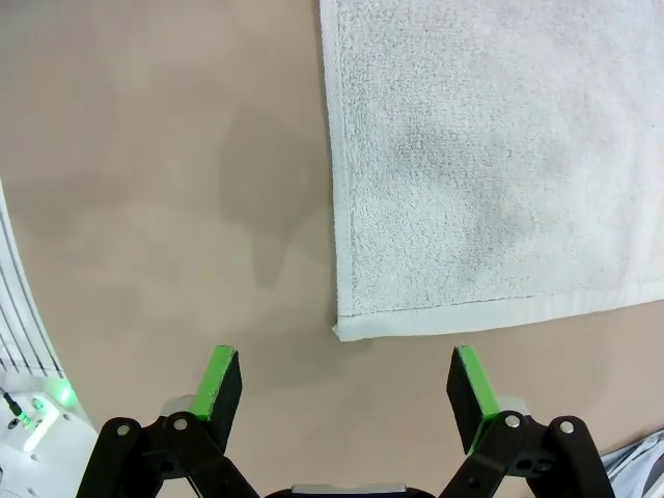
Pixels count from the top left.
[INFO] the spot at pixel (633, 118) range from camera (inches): 5.6
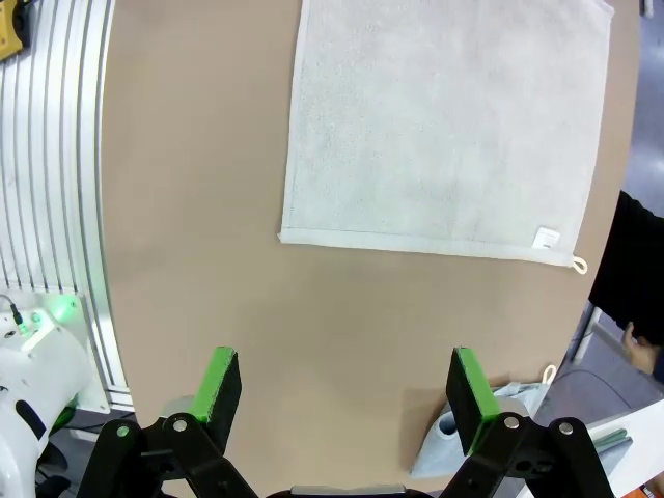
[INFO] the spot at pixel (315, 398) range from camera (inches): 16.9
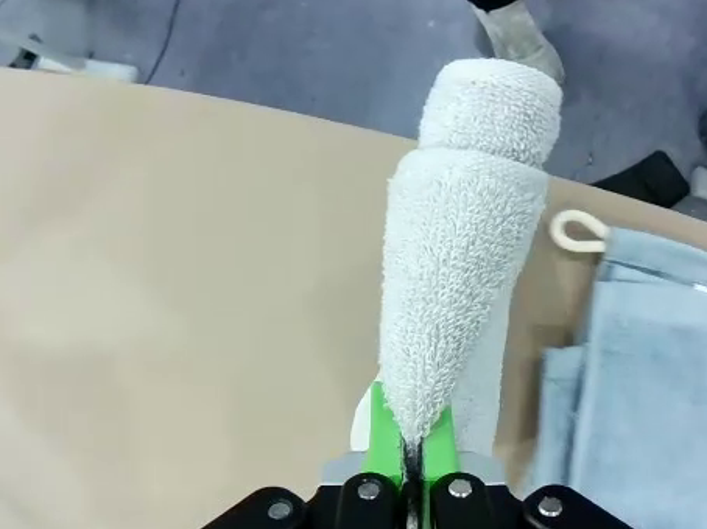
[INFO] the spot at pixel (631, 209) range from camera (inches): 11.2
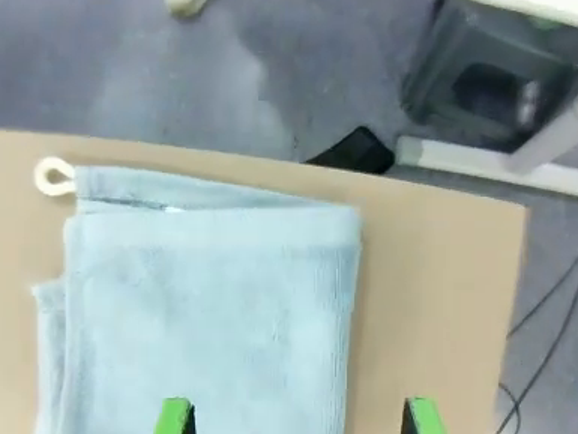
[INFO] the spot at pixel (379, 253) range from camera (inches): 11.4
